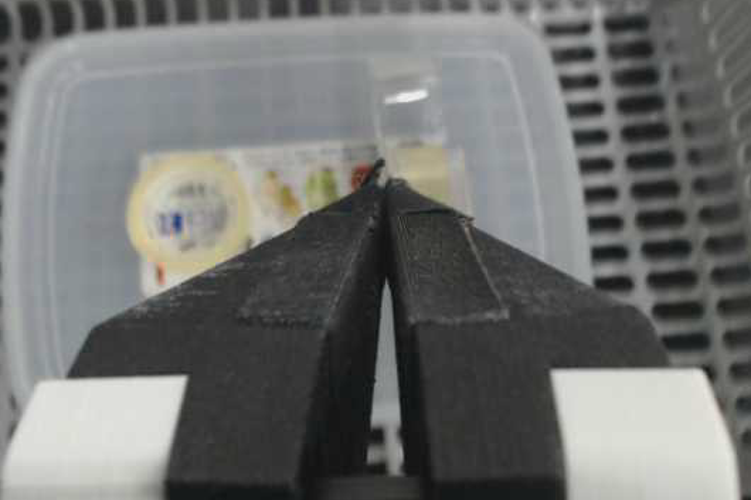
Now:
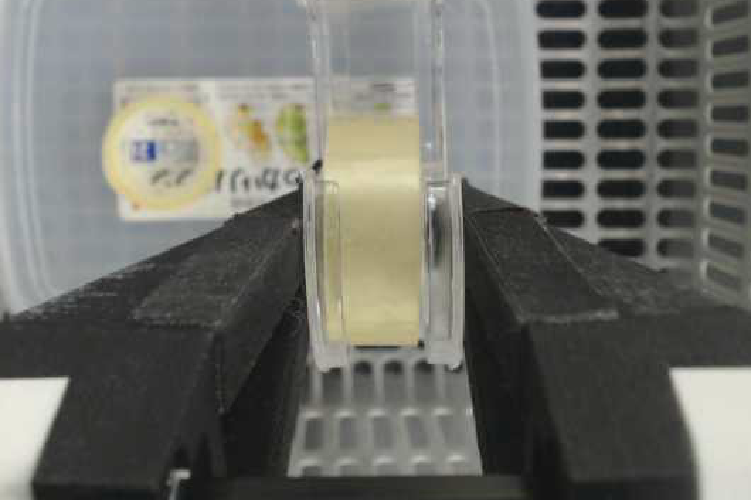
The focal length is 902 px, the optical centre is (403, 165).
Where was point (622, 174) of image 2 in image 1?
[671, 266]
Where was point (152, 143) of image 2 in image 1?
[178, 215]
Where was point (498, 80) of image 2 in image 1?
[528, 133]
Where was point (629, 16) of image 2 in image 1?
[649, 111]
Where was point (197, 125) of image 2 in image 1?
[225, 193]
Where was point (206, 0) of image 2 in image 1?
[231, 75]
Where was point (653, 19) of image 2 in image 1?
[673, 111]
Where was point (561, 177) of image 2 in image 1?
[609, 272]
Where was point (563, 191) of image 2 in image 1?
[613, 287]
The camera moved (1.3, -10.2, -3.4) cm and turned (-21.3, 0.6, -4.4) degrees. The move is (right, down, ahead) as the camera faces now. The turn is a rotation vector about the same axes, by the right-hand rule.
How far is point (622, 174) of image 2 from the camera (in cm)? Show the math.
Same point in image 1: (671, 266)
Lens distortion: small
Corrected for the turn = (671, 266) rotated by (21.3, -0.6, 4.4) degrees = (671, -54)
Disparity in y = -54 − 174 = -228 px
Pixels from centre = -54 − 165 = -219 px
Depth = (focal length × move down − pixels from centre × move ahead) / disparity = (902 × (-10.2) − (-219) × (-3.4)) / (-228) = (-9200.4 − 744.6) / (-228) = -9945 / (-228) = 43.6 cm
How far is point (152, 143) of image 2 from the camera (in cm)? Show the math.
Same point in image 1: (178, 215)
Lens distortion: small
Corrected for the turn = (178, 215) rotated by (21.3, -0.6, 4.4) degrees = (165, -150)
Disparity in y = -150 − 143 = -293 px
Pixels from centre = -150 − 165 = -315 px
Depth = (focal length × move down − pixels from centre × move ahead) / disparity = (902 × (-10.2) − (-315) × (-3.4)) / (-293) = (-9200.4 − 1071) / (-293) = -10271.4 / (-293) = 35.1 cm
